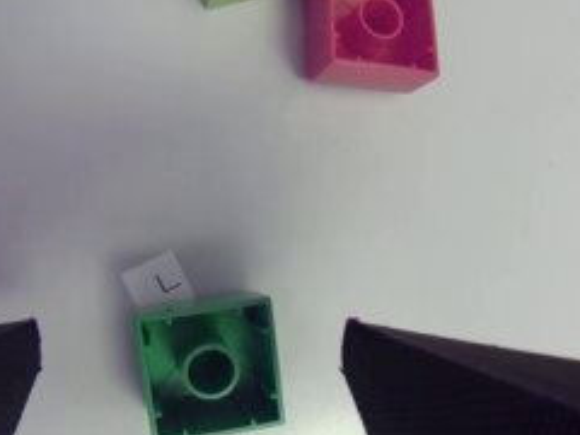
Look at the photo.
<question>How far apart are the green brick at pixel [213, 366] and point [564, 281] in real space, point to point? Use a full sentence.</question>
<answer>The segment joining the green brick at pixel [213, 366] and point [564, 281] has a length of 12.6 cm.</answer>
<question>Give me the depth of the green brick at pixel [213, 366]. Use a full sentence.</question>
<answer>The estimated depth of the green brick at pixel [213, 366] from the camera is 12.9 cm.</answer>
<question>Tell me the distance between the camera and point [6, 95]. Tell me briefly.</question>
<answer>The scene depth at point [6, 95] is 13.2 cm.</answer>
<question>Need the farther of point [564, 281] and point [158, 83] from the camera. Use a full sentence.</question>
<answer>When point [564, 281] and point [158, 83] are compared by camera distance, the farther is point [564, 281].</answer>
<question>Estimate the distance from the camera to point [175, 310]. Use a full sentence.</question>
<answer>Seen from the camera, point [175, 310] lies at a depth of 12.1 cm.</answer>
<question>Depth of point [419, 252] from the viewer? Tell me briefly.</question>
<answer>The distance from the camera to point [419, 252] is 16.2 cm.</answer>
